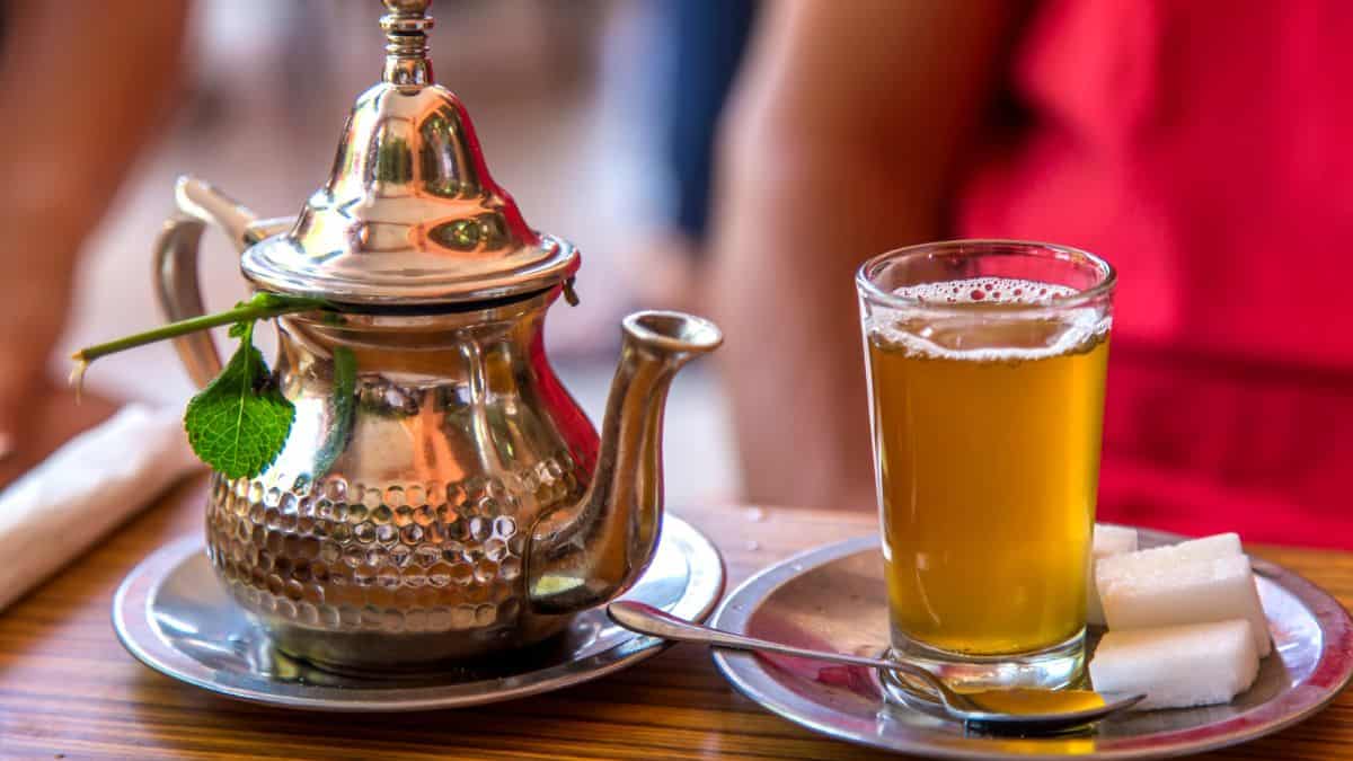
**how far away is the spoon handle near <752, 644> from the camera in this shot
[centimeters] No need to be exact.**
49

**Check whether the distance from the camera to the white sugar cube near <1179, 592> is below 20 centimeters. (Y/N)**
N

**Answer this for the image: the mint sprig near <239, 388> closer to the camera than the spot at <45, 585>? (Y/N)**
Y

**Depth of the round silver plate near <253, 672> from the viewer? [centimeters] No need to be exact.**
50

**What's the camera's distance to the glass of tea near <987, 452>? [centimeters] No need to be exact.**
48

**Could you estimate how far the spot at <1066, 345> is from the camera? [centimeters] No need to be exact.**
48

